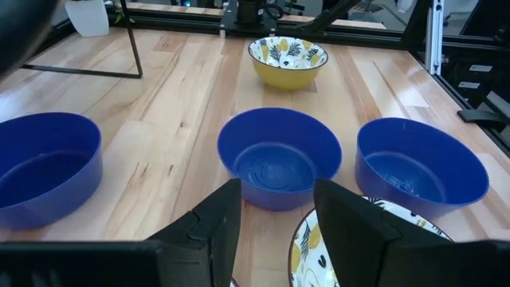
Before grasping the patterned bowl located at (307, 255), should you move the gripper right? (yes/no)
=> Yes
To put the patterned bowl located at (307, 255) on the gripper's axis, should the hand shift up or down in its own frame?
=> down
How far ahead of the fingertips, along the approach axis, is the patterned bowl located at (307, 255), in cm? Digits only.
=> 5
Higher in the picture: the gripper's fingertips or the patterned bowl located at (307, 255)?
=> The gripper's fingertips
